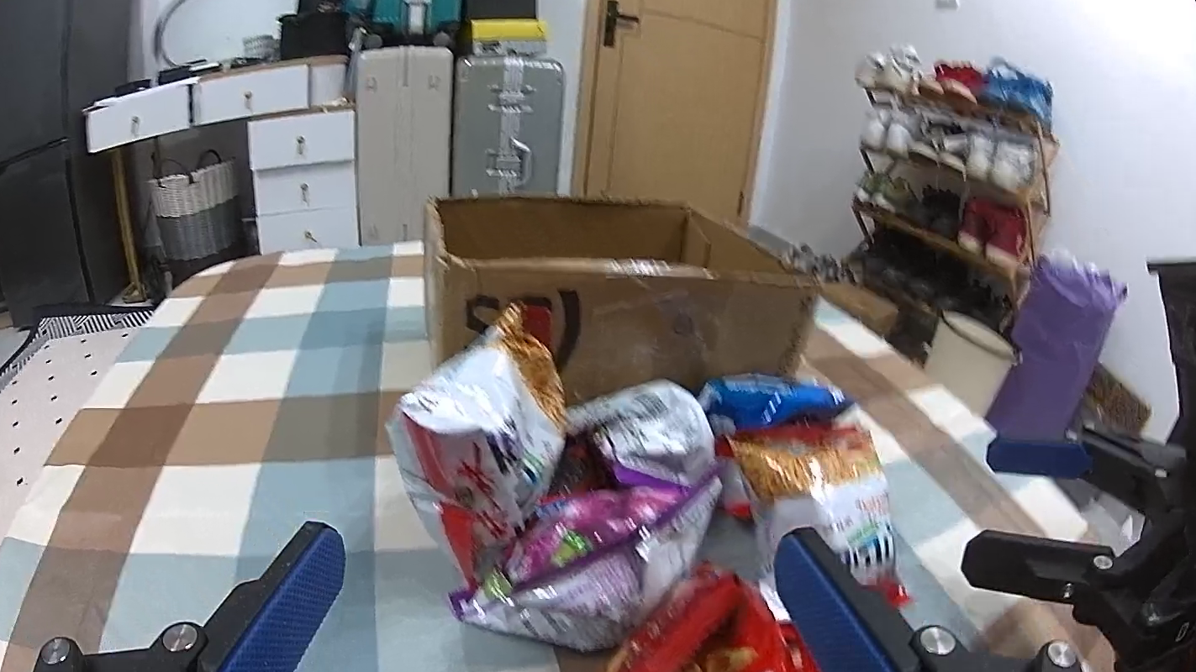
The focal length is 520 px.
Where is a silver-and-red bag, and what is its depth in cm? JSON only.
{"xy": [481, 449], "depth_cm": 16.5}
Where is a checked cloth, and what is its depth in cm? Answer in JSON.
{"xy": [237, 391], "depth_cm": 32.2}
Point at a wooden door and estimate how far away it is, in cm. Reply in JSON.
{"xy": [682, 21], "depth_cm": 218.8}
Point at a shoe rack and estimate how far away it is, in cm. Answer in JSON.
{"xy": [960, 164], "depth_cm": 114.3}
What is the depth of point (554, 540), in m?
0.16
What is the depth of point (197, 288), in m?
0.48
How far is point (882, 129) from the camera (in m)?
1.47
